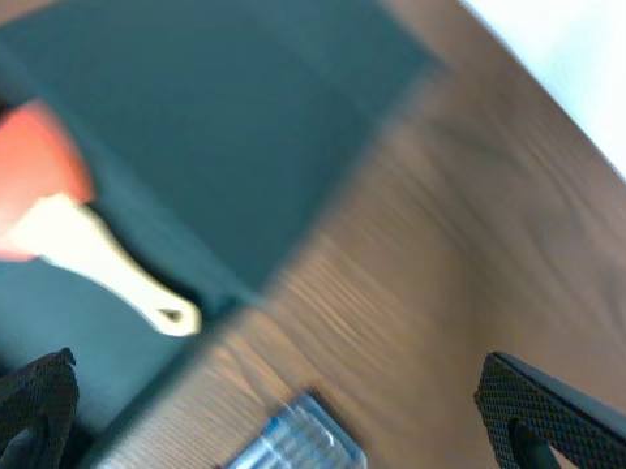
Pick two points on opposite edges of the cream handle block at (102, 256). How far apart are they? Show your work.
Physical span ≈ 13.4 cm
Edge pixels: (29, 212), (198, 315)
Span in pixels = √((198 − 29)² + (315 − 212)²) = 198 px
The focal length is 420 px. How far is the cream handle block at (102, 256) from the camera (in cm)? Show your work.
Distance = focal length × physical span / span in pixels = 420 × 13.4 / 198 = 28.4 cm
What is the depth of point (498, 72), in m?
0.351
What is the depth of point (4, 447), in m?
0.073
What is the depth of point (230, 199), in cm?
25.3
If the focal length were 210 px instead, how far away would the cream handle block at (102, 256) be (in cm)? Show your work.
Distance = focal length × physical span / span in pixels = 210 × 13.4 / 198 = 14.2 cm
